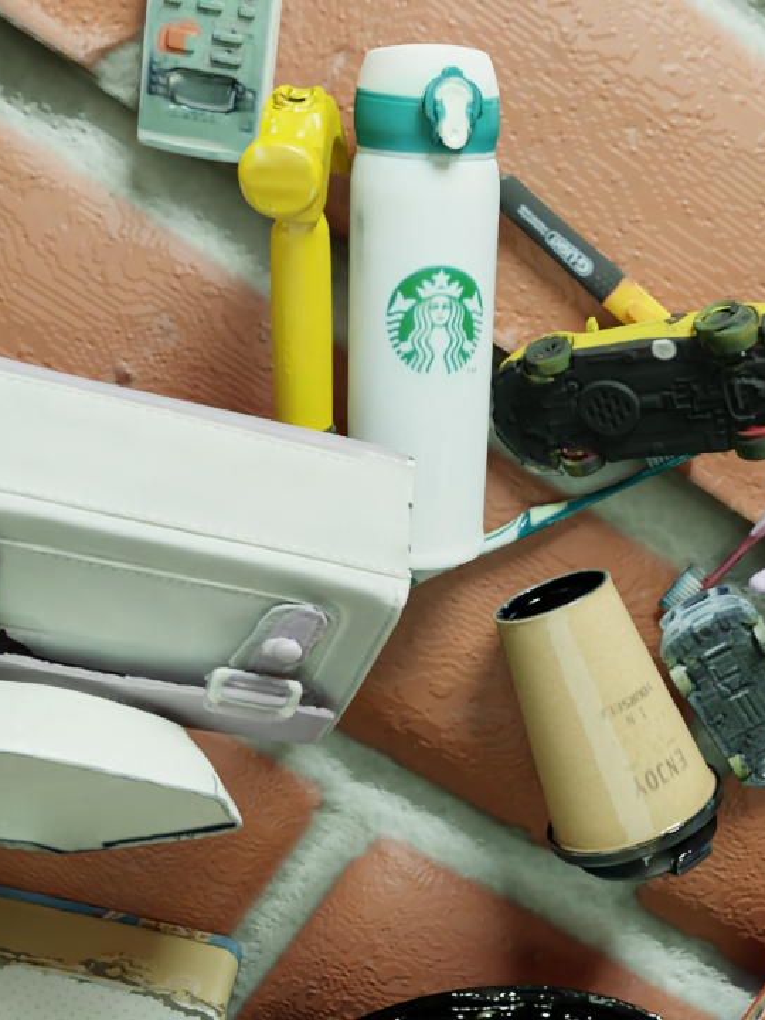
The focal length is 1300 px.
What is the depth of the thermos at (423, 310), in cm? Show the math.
Edge pixels: (426, 46), (420, 578)
True size across the line of sight ≈ 23.6 cm
Apparent size = √((426 - 420)² + (578 - 46)²) = 532 px
Distance = focal length · true size / apparent size = 1300 · 23.6 / 532 = 57.7 cm
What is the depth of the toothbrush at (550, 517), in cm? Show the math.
Edge pixels: (411, 583), (684, 455)
True size across the line of sight ≈ 14.9 cm
Apparent size = √((684 - 411)² + (583 - 455)²) = 302 px
Distance = focal length · true size / apparent size = 1300 · 14.9 / 302 = 64.1 cm
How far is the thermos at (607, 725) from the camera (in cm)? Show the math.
Edge pixels: (576, 571), (650, 878)
True size across the line of sight ≈ 15.6 cm
Apparent size = √((650 - 576)² + (878 - 571)²) = 316 px
Distance = focal length · true size / apparent size = 1300 · 15.6 / 316 = 64.2 cm
